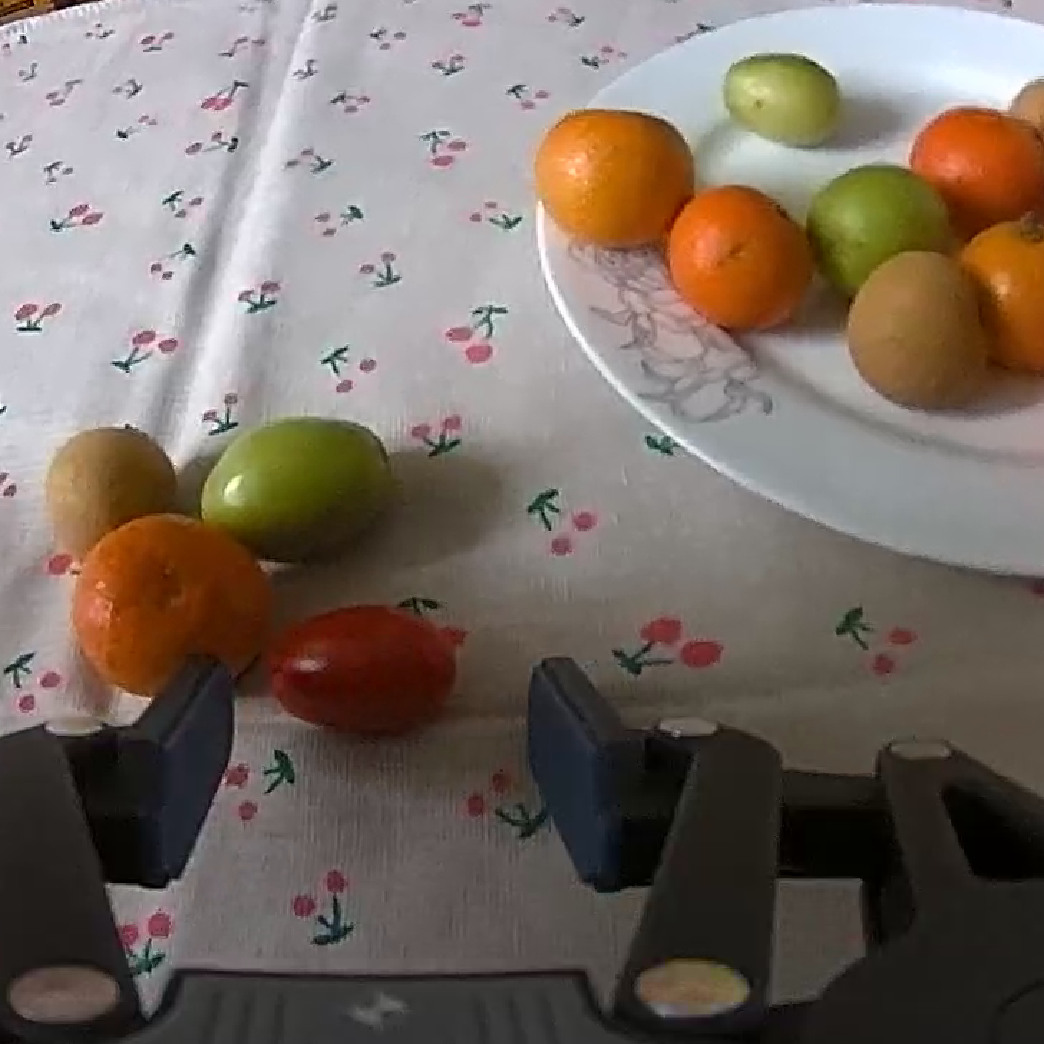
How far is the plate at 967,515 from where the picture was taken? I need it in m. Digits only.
0.163
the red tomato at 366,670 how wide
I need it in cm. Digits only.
2.2
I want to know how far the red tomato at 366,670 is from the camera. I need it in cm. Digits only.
16.4
